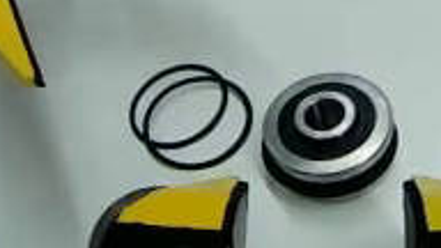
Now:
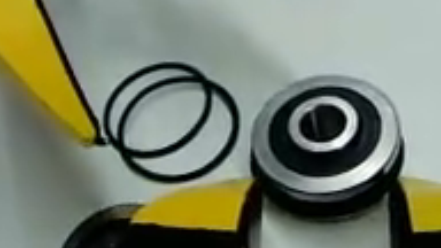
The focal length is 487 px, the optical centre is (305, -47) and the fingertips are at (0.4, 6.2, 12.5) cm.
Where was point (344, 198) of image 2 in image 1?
[344, 179]
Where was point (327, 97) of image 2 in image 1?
[328, 92]
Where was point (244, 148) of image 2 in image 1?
[256, 137]
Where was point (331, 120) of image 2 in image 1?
[332, 111]
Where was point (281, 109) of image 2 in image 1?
[288, 102]
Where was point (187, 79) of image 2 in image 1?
[205, 78]
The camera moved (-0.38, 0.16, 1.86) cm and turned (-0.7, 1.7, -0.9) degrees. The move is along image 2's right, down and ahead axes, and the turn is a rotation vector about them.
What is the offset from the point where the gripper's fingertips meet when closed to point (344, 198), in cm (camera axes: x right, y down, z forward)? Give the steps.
Same point in image 1: (344, 179)
Lens distortion: too large to triangulate
Depth by eye ≈ 11.4 cm
Right of the camera ≈ 1.0 cm
Down from the camera ≈ 6.3 cm
From the fingertips = (right, down, depth) - fingertips = (1.0, 6.3, 11.4) - (0.4, 6.2, 12.5) = (0.6, 0.1, -1.1) cm
Would the fingertips close on that exact spot? yes
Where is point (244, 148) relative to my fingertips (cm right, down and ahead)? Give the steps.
Same point in image 1: (256, 137)
Lens distortion: large, but it mostly cancels out here
With the camera's turn undone = (256, 137) rotated by (0.7, -1.7, 0.9) degrees = (239, 130)
Parallax in y = 130 - 148 = -18 px
Pixels from centre = 130 - (-47) = 177 px
Depth = (focal length · move down - pixels from centre · move ahead) / parallax = (487 · 0.16 - 177 · 1.86) / (-18) = (77.92 - 329.22) / (-18) = -251.3 / (-18) = 14.0 cm
Right of the camera ≈ -1.9 cm
Down from the camera ≈ 5.9 cm
From the fingertips = (right, down, depth) - fingertips = (-1.9, 5.9, 14.0) - (0.4, 6.2, 12.5) = (-2.3, -0.3, 1.5) cm
Would the fingertips close on that exact spot? maybe
